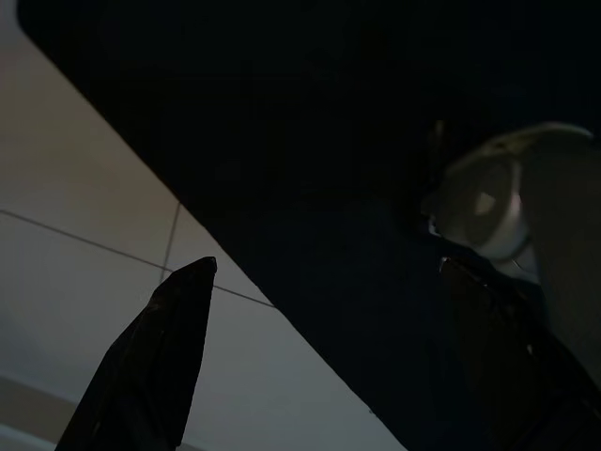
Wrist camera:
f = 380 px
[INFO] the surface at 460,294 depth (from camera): 9.8 centimetres.
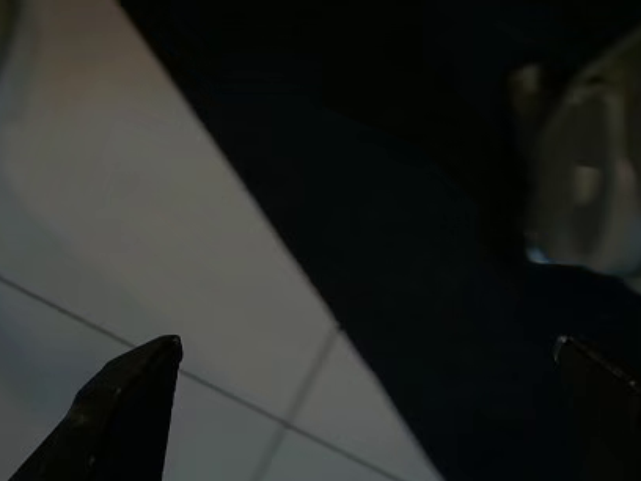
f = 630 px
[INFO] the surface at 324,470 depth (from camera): 71.3 centimetres.
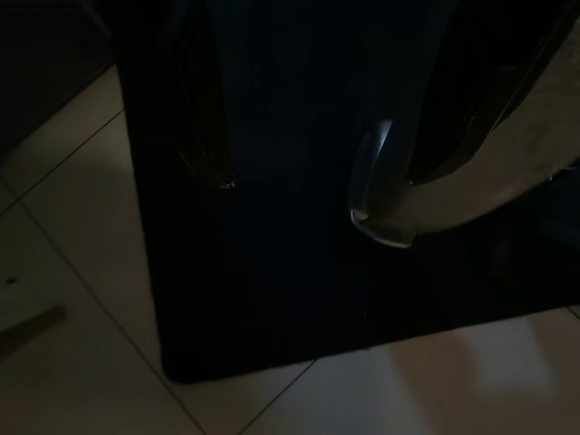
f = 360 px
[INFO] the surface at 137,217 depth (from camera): 70.0 centimetres.
